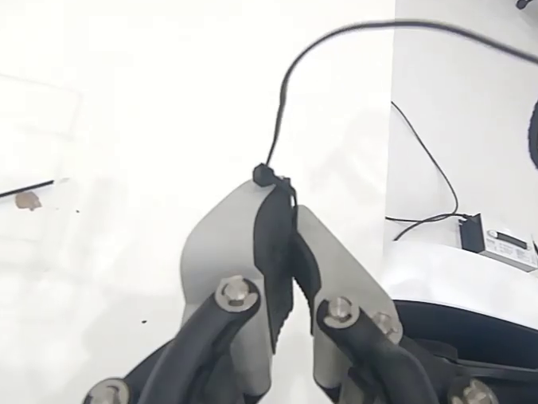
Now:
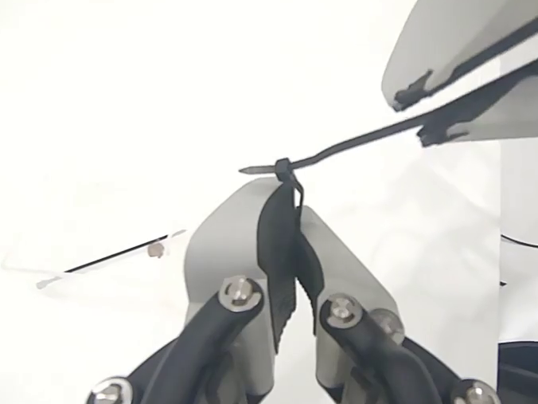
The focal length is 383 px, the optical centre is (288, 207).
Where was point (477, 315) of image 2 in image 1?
hidden
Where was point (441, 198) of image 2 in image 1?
[339, 168]
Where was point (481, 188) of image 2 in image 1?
[373, 162]
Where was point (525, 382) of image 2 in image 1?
hidden
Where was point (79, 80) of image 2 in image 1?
out of view
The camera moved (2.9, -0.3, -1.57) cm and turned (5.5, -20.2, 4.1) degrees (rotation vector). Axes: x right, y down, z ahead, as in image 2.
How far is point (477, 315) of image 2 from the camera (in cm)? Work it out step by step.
Same point in image 1: hidden, so can't triangulate
Estimated depth ≈ 26.0 cm
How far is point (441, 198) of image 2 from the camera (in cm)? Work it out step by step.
Same point in image 1: (339, 168)
Lens distortion: small
With the camera's turn undone = (339, 168) rotated by (-5.5, 20.2, -4.1) degrees = (487, 194)
Shift in x = 487 - 441 = 46 px
Pixels from centre = 487 - 288 = 199 px
Depth = (focal length · move right - pixels from centre · move ahead) / shift = (383 · 2.9 - 199 · (-1.57)) / 46 = (1110.7 - (-312.43)) / 46 = 1423.13 / 46 = 30.9 cm
